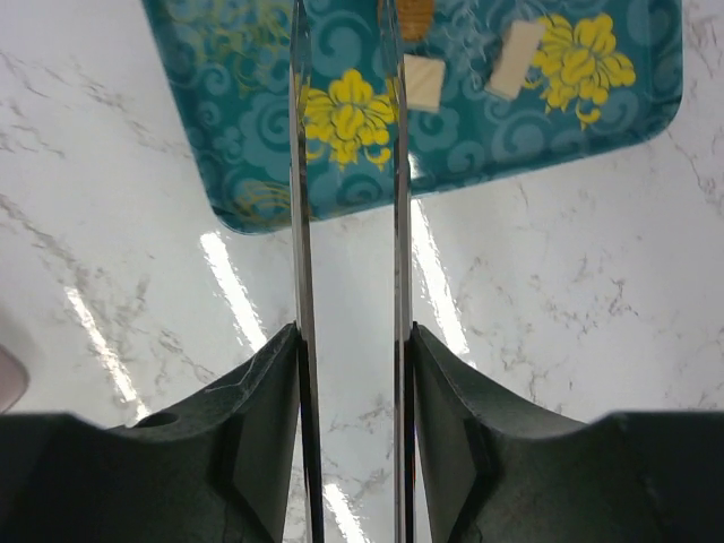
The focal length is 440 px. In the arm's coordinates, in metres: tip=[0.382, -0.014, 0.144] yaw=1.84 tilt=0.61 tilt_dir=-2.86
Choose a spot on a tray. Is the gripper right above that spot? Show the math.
Tray: pixel (602, 91)
Where the gripper would land: (359, 252)
Error right in the picture ≈ 0.137 m
Error up in the picture ≈ 0.093 m
Picture right, in the arm's axes = (cos(yaw), sin(yaw)) = (cos(1.84), sin(1.84)) = (-0.266, 0.964)
Picture up, in the arm's axes = (-sin(yaw), cos(yaw)) = (-0.964, -0.266)
Move = error right × picture right + error up × picture up = 0.137 × (-0.266, 0.964) + 0.093 × (-0.964, -0.266) = (-0.126, 0.107) m
New position = tip + move = (0.382, -0.014) + (-0.126, 0.107) = (0.256, 0.093) m
Distance to move = √((-0.126)² + 0.107²) = 0.165 m
Lined up (within 0.02 m)? 0.165 ≥ 0.02, so no
